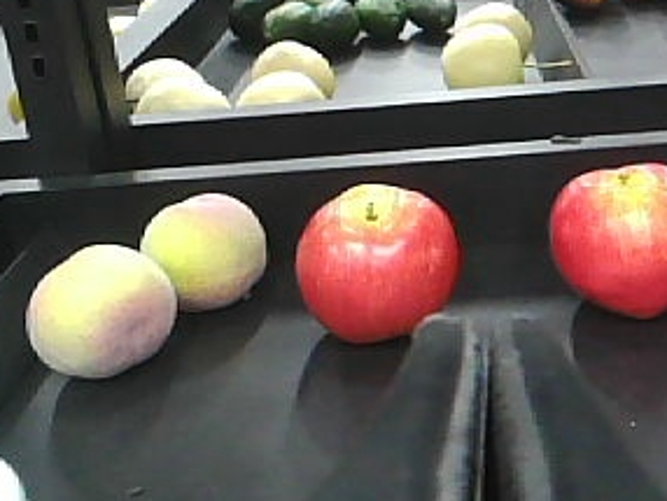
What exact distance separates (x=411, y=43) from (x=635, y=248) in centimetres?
68.0

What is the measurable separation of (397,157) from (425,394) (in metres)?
0.712

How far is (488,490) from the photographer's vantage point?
10.5cm

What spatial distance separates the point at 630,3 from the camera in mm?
1340

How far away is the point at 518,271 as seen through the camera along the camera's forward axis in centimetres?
77.7

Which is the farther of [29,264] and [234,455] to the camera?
[29,264]

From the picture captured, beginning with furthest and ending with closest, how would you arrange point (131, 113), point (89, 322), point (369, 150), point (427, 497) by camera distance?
1. point (131, 113)
2. point (369, 150)
3. point (89, 322)
4. point (427, 497)

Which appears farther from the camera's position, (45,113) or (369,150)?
(369,150)

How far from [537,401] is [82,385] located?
25.84 inches

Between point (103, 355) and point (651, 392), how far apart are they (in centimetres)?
31.4

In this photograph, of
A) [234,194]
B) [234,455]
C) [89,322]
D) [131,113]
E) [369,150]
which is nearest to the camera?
[234,455]

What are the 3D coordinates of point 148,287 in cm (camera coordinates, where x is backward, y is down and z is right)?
(-71.0, 2.1, -10.8)

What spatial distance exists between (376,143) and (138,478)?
0.363 m

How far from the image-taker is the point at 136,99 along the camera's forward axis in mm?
1007

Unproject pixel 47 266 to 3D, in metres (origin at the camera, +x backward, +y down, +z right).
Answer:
(-0.840, 0.009, -0.195)

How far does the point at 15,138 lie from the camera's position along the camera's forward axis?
3.128 ft

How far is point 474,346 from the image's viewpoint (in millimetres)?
109

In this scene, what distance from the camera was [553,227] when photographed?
70.7 centimetres

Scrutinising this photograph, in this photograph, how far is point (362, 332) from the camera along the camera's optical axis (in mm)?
696

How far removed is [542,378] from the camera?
0.339ft

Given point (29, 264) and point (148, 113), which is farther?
point (148, 113)

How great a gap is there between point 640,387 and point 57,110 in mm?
457

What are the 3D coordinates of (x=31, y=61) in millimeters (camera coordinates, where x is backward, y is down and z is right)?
(-834, -133, -210)
